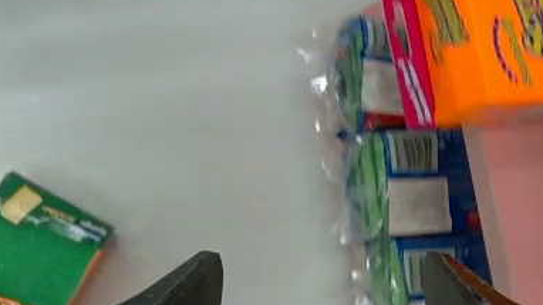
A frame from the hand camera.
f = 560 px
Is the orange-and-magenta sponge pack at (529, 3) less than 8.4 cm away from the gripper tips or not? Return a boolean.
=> False
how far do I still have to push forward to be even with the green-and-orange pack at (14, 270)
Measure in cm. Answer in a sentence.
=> Ignoring sideways offset, the green-and-orange pack at (14, 270) is ahead of the fingertips along the approach axis by 9.1 cm.
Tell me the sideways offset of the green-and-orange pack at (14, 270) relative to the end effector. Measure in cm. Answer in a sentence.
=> In the left-right direction, the green-and-orange pack at (14, 270) is displaced from the claw by 18.3 cm left.
